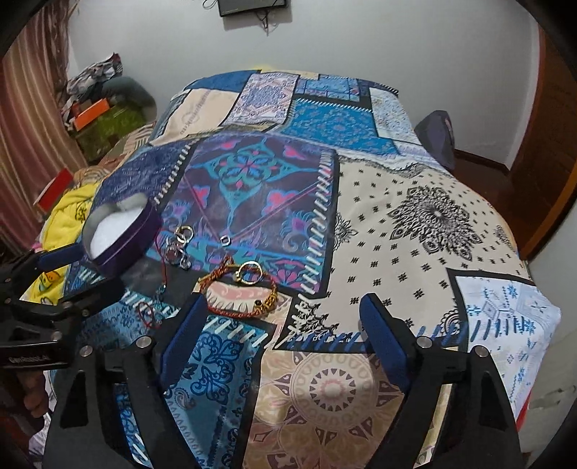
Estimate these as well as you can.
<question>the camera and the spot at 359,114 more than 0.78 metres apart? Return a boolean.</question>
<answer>False</answer>
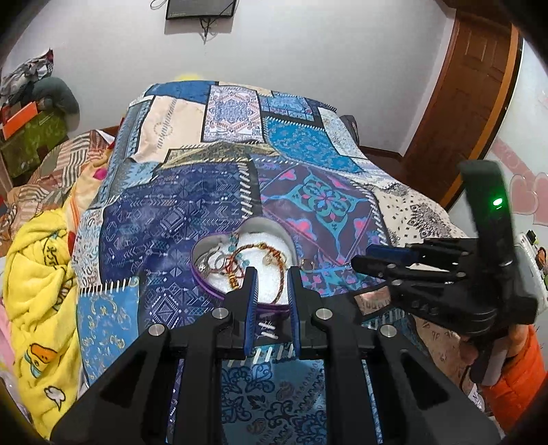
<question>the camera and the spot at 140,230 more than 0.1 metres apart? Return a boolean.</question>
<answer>True</answer>
